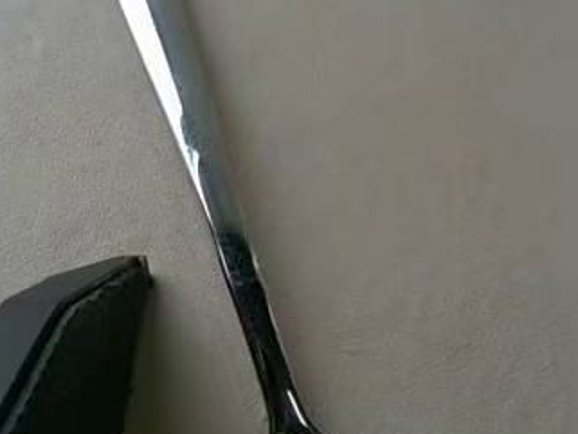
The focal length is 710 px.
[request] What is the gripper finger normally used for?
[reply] Grasping and holding objects
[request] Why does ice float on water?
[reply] Ice is less dense than liquid water because water expands when it freezes.
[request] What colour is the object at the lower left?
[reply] Black or very dark grey
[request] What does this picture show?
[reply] A long, shiny metal object that looks like a utensil handle lies on a plain greyish-beige textured surface, with a dark gripper finger at the lower left.
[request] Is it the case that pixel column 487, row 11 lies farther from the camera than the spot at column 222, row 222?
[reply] yes
